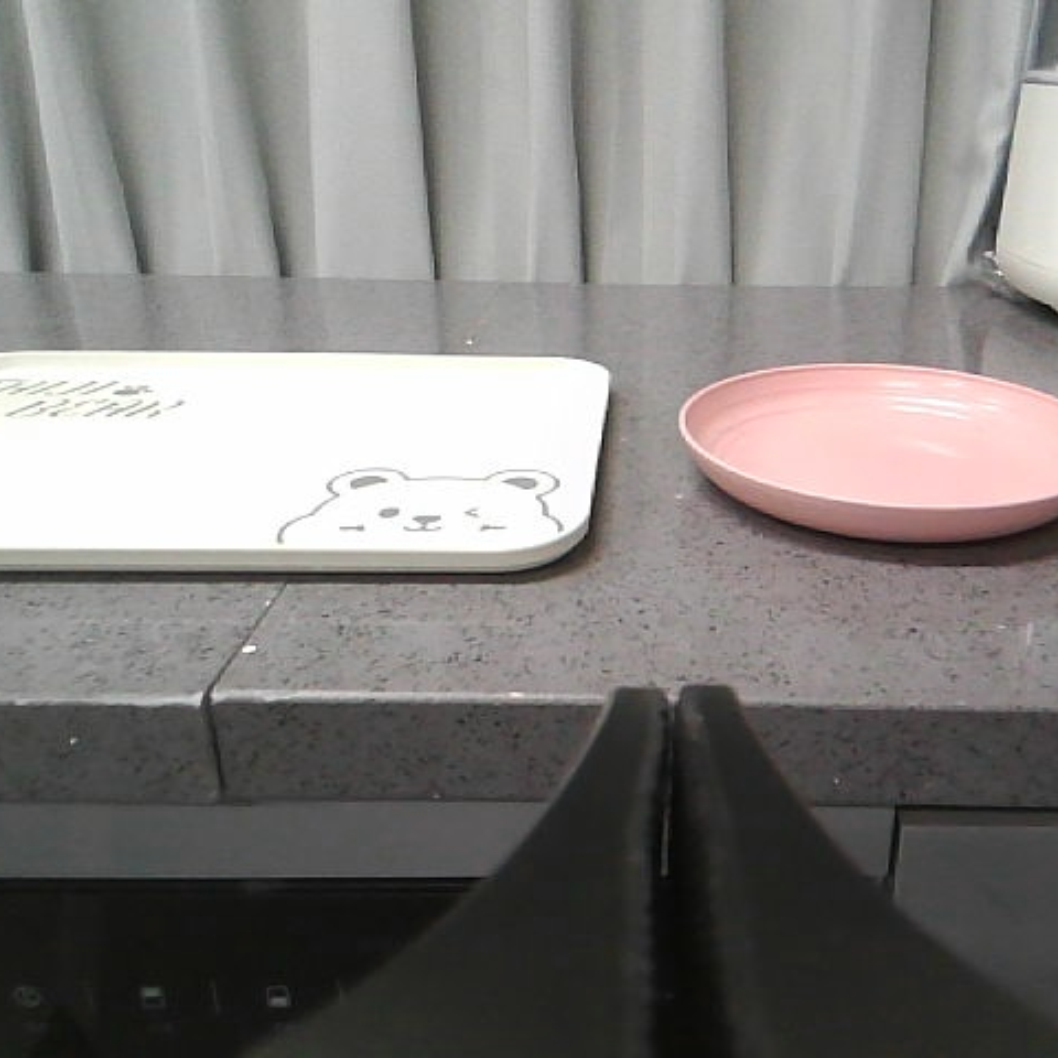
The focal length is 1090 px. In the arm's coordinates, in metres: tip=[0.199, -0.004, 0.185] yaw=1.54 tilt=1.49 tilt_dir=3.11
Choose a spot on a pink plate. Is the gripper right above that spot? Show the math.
Pink plate: at (893, 455)
Spot straight below the gripper: below the picture
Error right in the picture ≈ 0.115 m
Error up in the picture ≈ 0.391 m
Picture right, in the arm's axes = (cos(yaw), sin(yaw)) = (cos(1.54), sin(1.54)) = (0.031, 1.000)
Picture up, in the arm's axes = (-sin(yaw), cos(yaw)) = (-1.000, 0.031)
Move = error right * picture right + error up * picture up = 0.115 * (0.031, 1.000) + 0.391 * (-1.000, 0.031) = (-0.387, 0.127) m
New position = tip + move = (0.199, -0.004) + (-0.387, 0.127) = (-0.188, 0.123) m
Length of the move = sqrt((-0.387)^2 + 0.127^2) = 0.407 m
Lined up (within 0.02 m)? 0.407 >= 0.02, so no
